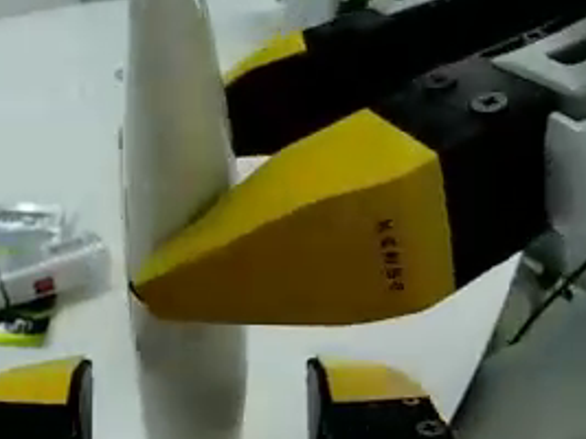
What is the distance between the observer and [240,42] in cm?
87.7

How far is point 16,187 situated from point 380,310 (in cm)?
43.1

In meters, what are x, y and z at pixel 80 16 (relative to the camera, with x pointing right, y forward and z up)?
(-0.510, 0.975, 0.500)

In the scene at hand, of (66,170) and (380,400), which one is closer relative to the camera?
(380,400)

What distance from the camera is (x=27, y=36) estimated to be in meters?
0.81

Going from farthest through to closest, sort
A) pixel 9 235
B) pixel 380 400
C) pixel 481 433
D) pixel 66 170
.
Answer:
pixel 66 170
pixel 9 235
pixel 481 433
pixel 380 400

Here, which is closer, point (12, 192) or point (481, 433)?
point (481, 433)

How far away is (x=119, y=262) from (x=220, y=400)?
0.27 metres

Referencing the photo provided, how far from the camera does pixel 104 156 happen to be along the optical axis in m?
0.47

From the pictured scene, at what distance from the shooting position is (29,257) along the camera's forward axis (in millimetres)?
284

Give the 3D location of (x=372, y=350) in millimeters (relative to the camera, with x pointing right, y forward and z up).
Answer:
(59, 318, -92)

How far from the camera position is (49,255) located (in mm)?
290

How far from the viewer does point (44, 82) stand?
60.8 cm

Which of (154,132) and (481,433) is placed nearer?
(154,132)

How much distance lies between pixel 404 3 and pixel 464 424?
272 millimetres

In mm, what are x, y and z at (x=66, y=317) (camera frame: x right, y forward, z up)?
(-152, 290, -72)

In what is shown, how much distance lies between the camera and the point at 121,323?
299mm

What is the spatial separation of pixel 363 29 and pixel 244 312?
0.254 feet

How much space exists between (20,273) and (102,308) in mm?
63

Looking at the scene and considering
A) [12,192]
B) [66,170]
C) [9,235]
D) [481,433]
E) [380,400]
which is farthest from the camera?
[66,170]

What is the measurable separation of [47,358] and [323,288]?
0.26 m

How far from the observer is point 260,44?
2.886 ft

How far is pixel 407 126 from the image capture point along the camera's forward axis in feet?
0.21
